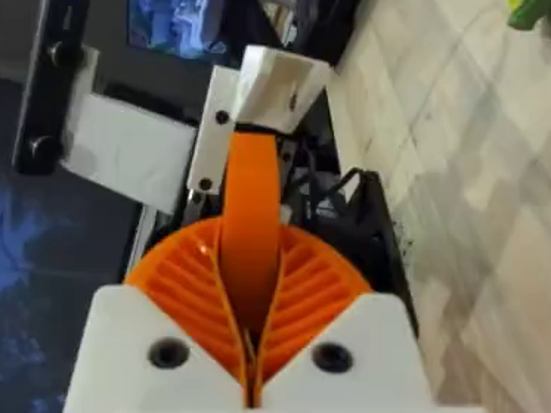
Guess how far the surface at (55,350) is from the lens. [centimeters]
The surface at (55,350) sits about 224.7 cm away.

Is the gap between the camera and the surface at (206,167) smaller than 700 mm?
yes

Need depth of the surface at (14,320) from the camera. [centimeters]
Close to 224.3 cm.

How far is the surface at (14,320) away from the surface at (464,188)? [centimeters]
Around 228.5 cm, point to point.

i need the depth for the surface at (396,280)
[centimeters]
Approximately 45.0 cm.

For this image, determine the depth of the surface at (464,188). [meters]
0.405 m.

